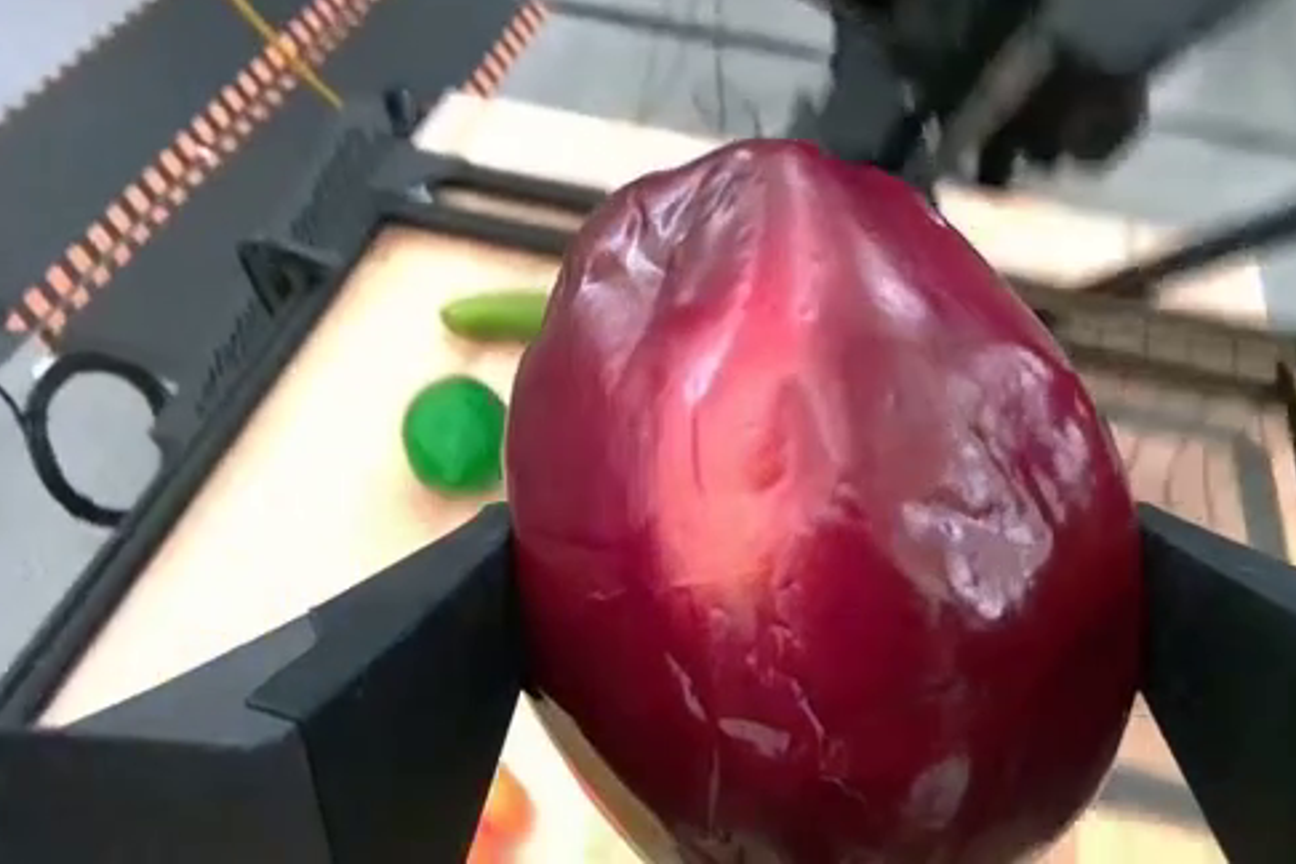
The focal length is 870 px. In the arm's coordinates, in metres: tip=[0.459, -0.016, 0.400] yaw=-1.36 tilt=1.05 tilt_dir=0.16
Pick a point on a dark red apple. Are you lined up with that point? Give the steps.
Dark red apple: pixel (825, 516)
Where the gripper would land if lowered straight down: (820, 542)
Gap right in the image ≈ -0.005 m
Gap up in the image ≈ -0.015 m (as if seen from straight overhead; perspective puts the point's pixel above the landing spot)
Image right, in the arm's axes = (cos(yaw), sin(yaw)) = (cos(-1.36), sin(-1.36)) = (0.209, -0.978)
Image up, in the arm's axes = (-sin(yaw), cos(yaw)) = (0.978, 0.209)
Move = gap right * image right + gap up * image up = -0.005 * (0.209, -0.978) + (-0.015) * (0.978, 0.209) = (-0.016, 0.002) m
New position = tip + move = (0.459, -0.016) + (-0.016, 0.002) = (0.443, -0.014) m
Length of the move = sqrt((-0.016)^2 + 0.002^2) = 0.016 m
Lined up (within 0.02 m)? 0.016 < 0.02, so yes
